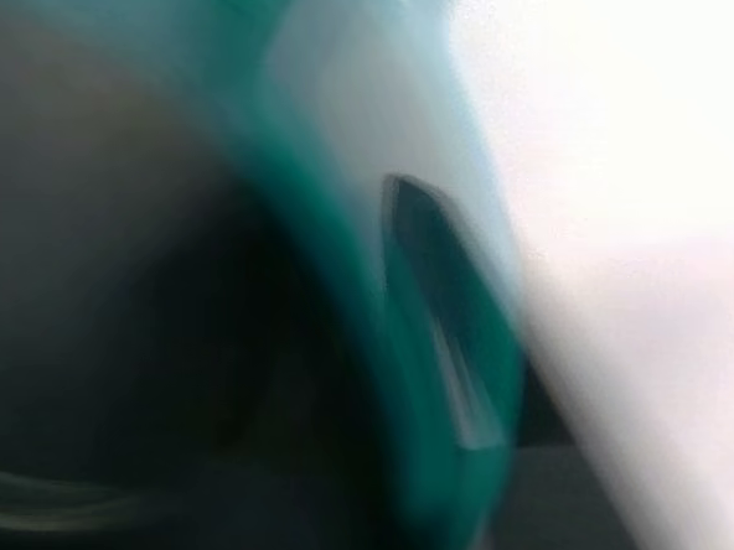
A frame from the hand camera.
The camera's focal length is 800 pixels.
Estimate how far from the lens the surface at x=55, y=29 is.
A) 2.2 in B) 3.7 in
B) 3.7 in
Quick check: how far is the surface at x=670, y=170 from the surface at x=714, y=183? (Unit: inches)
0.4 in
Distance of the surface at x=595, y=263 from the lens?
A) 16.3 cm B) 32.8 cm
A) 16.3 cm
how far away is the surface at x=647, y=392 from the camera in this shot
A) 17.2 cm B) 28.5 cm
A) 17.2 cm
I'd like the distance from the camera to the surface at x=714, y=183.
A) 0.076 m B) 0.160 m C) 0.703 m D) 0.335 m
B) 0.160 m
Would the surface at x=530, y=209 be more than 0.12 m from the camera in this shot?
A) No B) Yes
B) Yes
